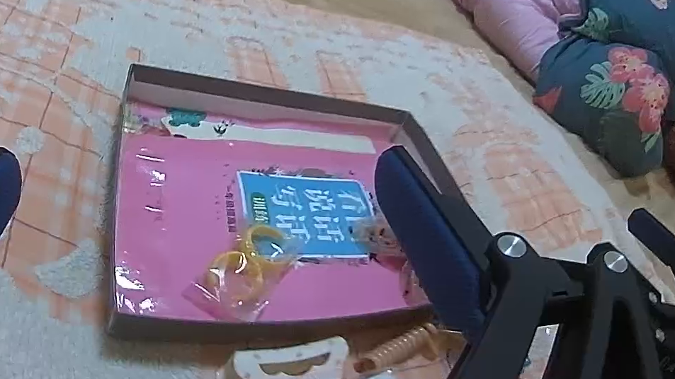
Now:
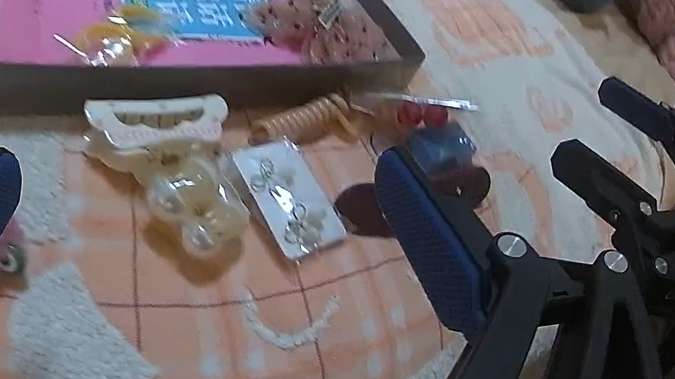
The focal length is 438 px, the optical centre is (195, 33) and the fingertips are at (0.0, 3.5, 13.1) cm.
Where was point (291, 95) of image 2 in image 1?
[392, 324]
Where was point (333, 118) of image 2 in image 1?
[424, 342]
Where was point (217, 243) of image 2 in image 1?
out of view
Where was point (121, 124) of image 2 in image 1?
[264, 374]
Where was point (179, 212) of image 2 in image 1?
out of view
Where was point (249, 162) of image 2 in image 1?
out of view
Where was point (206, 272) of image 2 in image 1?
out of view
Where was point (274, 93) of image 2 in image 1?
[380, 325]
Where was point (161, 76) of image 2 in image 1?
[296, 326]
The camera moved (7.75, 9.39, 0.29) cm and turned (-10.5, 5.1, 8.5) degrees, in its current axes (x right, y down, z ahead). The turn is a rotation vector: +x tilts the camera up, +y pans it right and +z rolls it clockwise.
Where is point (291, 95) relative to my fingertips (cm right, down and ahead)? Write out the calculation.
In image 1: (392, 324)
Lens distortion: too large to triangulate
Depth ≈ 26.4 cm
Right of the camera = (x − centre x) × depth / focal length = (291 − 195) × 26.4 / 438 = 5.8 cm
Down from the camera = (y − centre y) × depth / focal length = (95 − 33) × 26.4 / 438 = 3.7 cm
From the fingertips = (right, down, depth) − fingertips = (5.8, 3.7, 26.4) − (0.0, 3.5, 13.1) = (5.8, 0.2, 13.3) cm
Is that point where the fingertips would close? no
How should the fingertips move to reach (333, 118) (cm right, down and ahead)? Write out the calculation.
In image 1: (424, 342)
Lens distortion: too large to triangulate
Depth ≈ 25.7 cm
Right of the camera ≈ 8.6 cm
Down from the camera ≈ 5.2 cm
From the fingertips = (right, down, depth) − fingertips = (8.6, 5.2, 25.7) − (0.0, 3.5, 13.1) = (8.6, 1.7, 12.6) cm
Is that point where the fingertips would close? no
